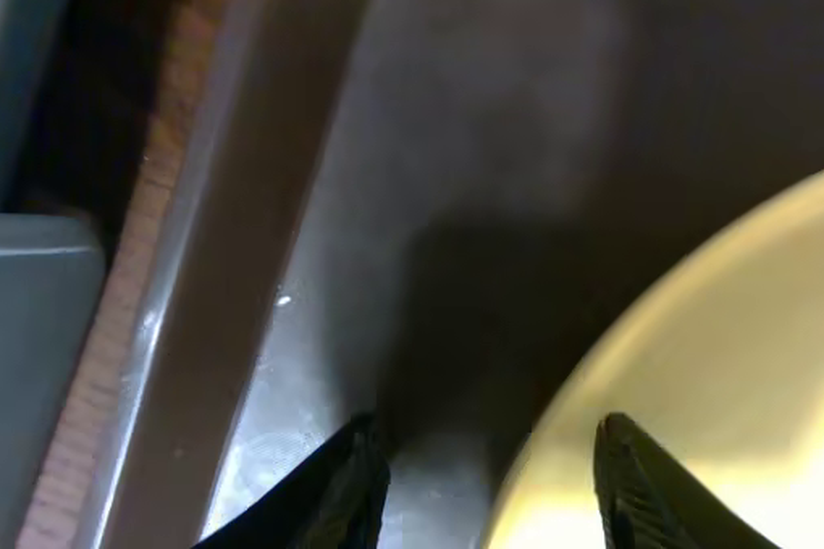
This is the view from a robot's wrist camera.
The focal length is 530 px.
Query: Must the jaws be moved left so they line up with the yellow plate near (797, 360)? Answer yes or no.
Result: No.
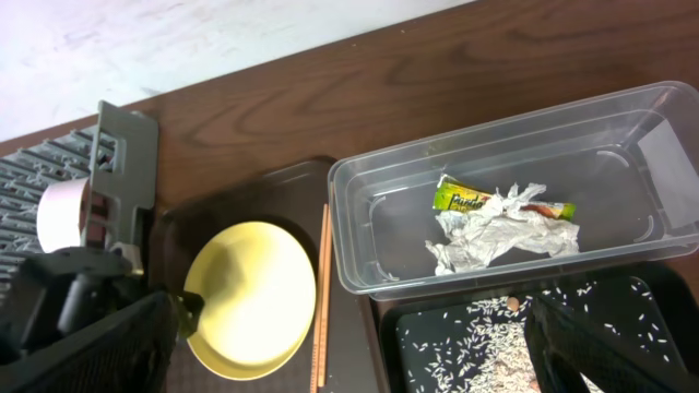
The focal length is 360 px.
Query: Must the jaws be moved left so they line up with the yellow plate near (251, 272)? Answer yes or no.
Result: Yes.
